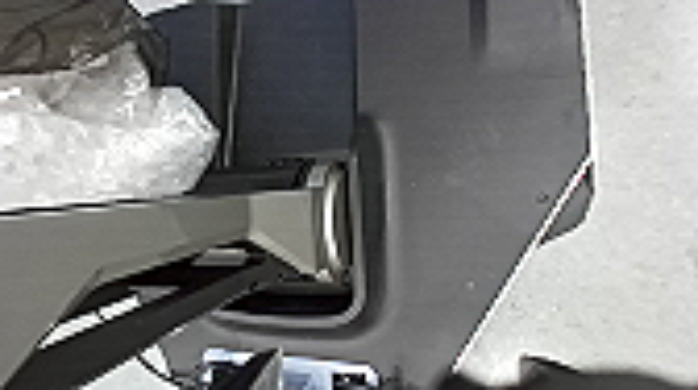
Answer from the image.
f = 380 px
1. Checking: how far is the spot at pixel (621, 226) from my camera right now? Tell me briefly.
0.605 m or so.
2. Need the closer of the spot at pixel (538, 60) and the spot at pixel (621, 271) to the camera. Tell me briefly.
The spot at pixel (538, 60) is closer.
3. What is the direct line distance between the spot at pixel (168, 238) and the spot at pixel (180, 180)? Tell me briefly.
Somewhere around 0.129 m.
